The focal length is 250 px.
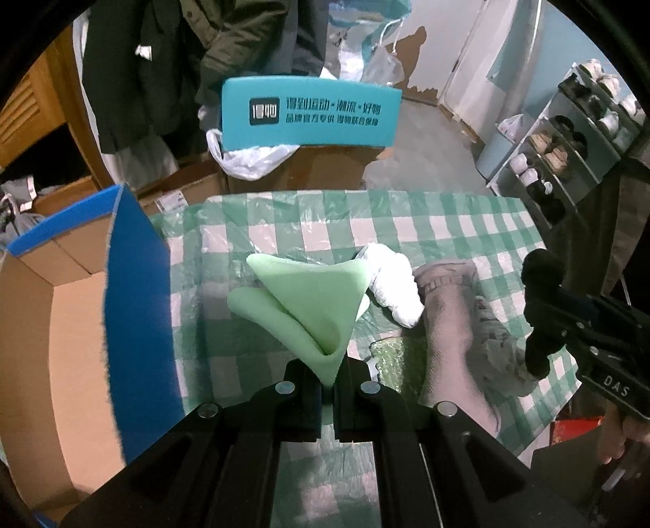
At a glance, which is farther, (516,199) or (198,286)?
(516,199)

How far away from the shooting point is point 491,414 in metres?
0.177

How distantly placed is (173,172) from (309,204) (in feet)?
1.987

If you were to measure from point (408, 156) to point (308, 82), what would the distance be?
812mm

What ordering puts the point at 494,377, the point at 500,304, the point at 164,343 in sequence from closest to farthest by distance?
the point at 164,343
the point at 494,377
the point at 500,304

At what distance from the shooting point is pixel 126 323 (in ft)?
0.402

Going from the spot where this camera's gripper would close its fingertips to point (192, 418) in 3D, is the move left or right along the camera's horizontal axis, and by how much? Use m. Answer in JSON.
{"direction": "left", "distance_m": 0.040}

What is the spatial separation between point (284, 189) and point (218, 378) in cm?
45.2

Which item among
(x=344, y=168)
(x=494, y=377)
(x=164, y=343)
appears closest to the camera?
(x=164, y=343)

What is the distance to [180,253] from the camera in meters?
0.237

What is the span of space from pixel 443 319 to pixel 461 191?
40.13 inches

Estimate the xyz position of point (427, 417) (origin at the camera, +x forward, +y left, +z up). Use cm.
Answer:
(6.7, -3.4, -4.7)

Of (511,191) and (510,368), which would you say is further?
(511,191)

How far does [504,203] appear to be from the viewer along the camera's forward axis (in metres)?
0.362

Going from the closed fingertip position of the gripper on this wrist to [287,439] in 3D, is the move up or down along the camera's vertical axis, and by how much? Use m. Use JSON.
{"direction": "down", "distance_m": 0.018}

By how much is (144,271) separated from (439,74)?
75.48 inches

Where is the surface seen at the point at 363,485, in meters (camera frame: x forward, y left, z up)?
(0.171, -0.038, -0.201)

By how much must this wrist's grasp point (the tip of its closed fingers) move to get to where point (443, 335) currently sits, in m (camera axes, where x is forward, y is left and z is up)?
(0.062, -0.104, -0.018)

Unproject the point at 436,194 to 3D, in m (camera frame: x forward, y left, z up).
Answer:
(0.327, -0.167, 0.117)

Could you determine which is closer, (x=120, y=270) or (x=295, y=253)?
(x=120, y=270)

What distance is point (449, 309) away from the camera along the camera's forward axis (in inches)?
8.00

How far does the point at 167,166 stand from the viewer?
0.598 metres

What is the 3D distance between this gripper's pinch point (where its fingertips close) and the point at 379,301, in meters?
0.131

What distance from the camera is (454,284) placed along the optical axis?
0.222 m

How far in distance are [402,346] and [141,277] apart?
25.3 cm

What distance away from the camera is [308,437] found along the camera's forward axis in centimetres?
6.6

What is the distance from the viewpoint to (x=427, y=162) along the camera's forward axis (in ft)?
3.307
